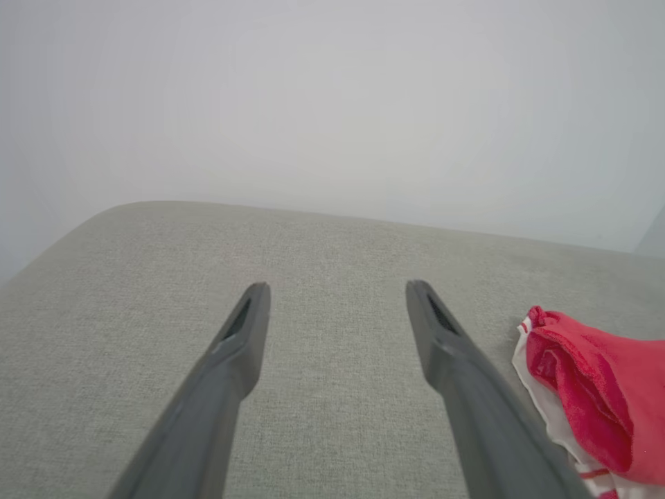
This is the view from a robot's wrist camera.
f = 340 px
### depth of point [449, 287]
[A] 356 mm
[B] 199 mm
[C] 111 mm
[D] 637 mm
A

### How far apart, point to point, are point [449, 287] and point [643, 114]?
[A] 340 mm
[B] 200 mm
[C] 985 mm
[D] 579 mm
D

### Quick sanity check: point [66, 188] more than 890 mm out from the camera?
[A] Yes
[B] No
B

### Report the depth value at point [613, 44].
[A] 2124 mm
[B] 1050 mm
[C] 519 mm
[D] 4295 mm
C

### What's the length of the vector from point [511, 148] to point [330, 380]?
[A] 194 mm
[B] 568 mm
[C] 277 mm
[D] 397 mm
B

